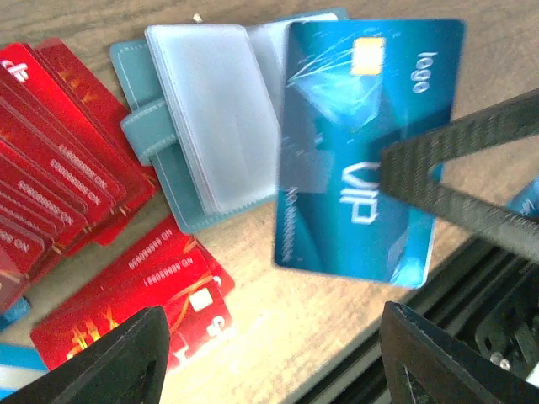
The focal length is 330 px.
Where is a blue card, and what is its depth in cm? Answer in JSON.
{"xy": [371, 84], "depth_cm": 10.3}
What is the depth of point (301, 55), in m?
0.106
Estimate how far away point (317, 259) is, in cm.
11.5
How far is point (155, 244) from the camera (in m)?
0.174
